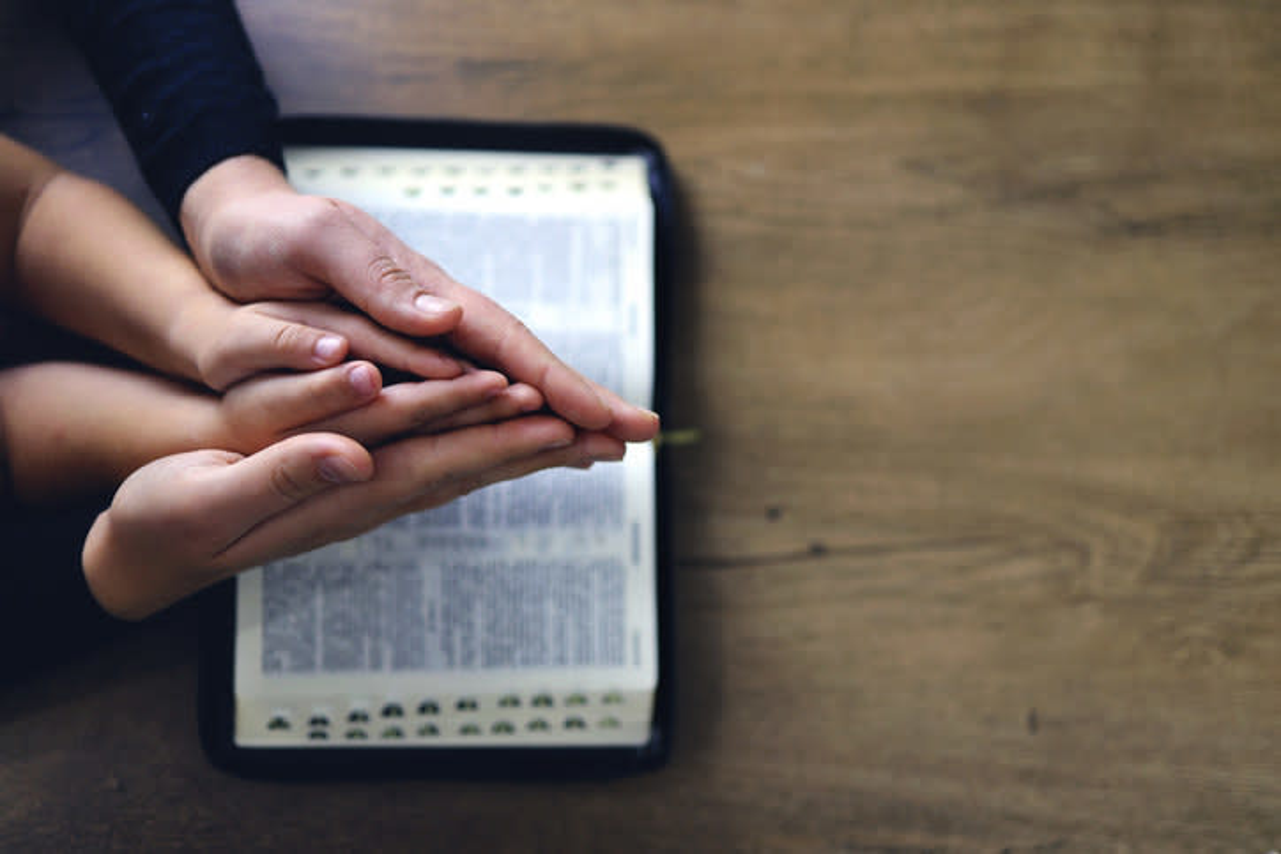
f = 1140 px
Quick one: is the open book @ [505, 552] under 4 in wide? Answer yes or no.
No

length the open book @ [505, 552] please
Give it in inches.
~8.9 in

